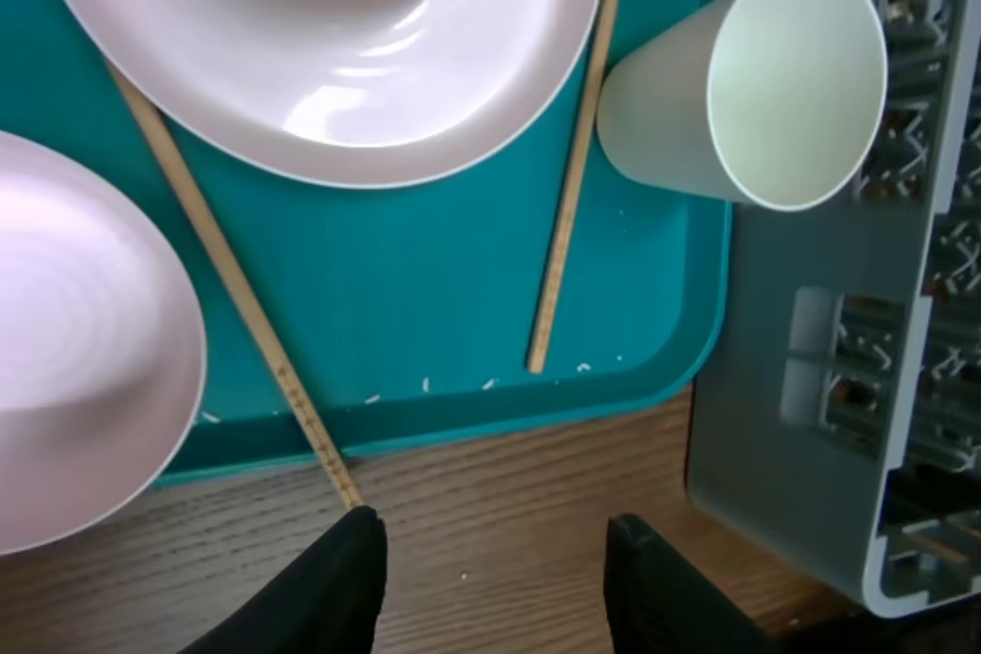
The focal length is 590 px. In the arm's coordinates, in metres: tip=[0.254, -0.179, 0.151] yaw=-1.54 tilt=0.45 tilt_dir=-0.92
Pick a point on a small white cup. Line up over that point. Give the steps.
Small white cup: at (740, 111)
Where the gripper would land: (350, 338)
Error right in the image ≈ 0.138 m
Error up in the image ≈ 0.089 m
Image right, in the arm's axes = (cos(yaw), sin(yaw)) = (cos(-1.54), sin(-1.54)) = (0.031, -1.000)
Image up, in the arm's axes = (-sin(yaw), cos(yaw)) = (1.000, 0.031)
Move = error right · image right + error up · image up = 0.138 · (0.031, -1.000) + 0.089 · (1.000, 0.031) = (0.093, -0.135) m
Goal = tip + move = (0.254, -0.179) + (0.093, -0.135) = (0.347, -0.314) m
Length of the move = √(0.093² + (-0.135)²) = 0.164 m
Already lined up (within 0.02 m)? 0.164 ≥ 0.02, so no
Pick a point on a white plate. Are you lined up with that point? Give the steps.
White plate: at (360, 93)
Where the gripper would land: (350, 338)
Error right in the image ≈ 0.006 m
Error up in the image ≈ 0.093 m
Image right, in the arm's axes = (cos(yaw), sin(yaw)) = (cos(-1.54), sin(-1.54)) = (0.031, -1.000)
Image up, in the arm's axes = (-sin(yaw), cos(yaw)) = (1.000, 0.031)
Move = error right · image right + error up · image up = 0.006 · (0.031, -1.000) + 0.093 · (1.000, 0.031) = (0.093, -0.003) m
Goal = tip + move = (0.254, -0.179) + (0.093, -0.003) = (0.347, -0.182) m
Length of the move = √(0.093² + (-0.003)²) = 0.093 m
Lined up (within 0.02 m)? 0.093 ≥ 0.02, so no
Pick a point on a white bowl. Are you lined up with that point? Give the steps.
White bowl: at (62, 327)
Where the gripper would land: (350, 338)
Error right in the image ≈ -0.096 m
Error up in the image ≈ 0.011 m
Image right, in the arm's axes = (cos(yaw), sin(yaw)) = (cos(-1.54), sin(-1.54)) = (0.031, -1.000)
Image up, in the arm's axes = (-sin(yaw), cos(yaw)) = (1.000, 0.031)
Move = error right · image right + error up · image up = -0.096 · (0.031, -1.000) + 0.011 · (1.000, 0.031) = (0.008, 0.096) m
Goal = tip + move = (0.254, -0.179) + (0.008, 0.096) = (0.262, -0.083) m
Length of the move = √(0.008² + 0.096²) = 0.096 m
Lined up (within 0.02 m)? 0.096 ≥ 0.02, so no
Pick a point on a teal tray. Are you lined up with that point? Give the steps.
Teal tray: at (396, 273)
Where the gripper would land: (350, 338)
Error right in the image ≈ 0.020 m
Error up in the image ≈ 0.025 m
Image right, in the arm's axes = (cos(yaw), sin(yaw)) = (cos(-1.54), sin(-1.54)) = (0.031, -1.000)
Image up, in the arm's axes = (-sin(yaw), cos(yaw)) = (1.000, 0.031)
Move = error right · image right + error up · image up = 0.020 · (0.031, -1.000) + 0.025 · (1.000, 0.031) = (0.026, -0.019) m
Goal = tip + move = (0.254, -0.179) + (0.026, -0.019) = (0.280, -0.198) m
Length of the move = √(0.026² + (-0.019)²) = 0.032 m
Lined up (within 0.02 m)? 0.032 ≥ 0.02, so no
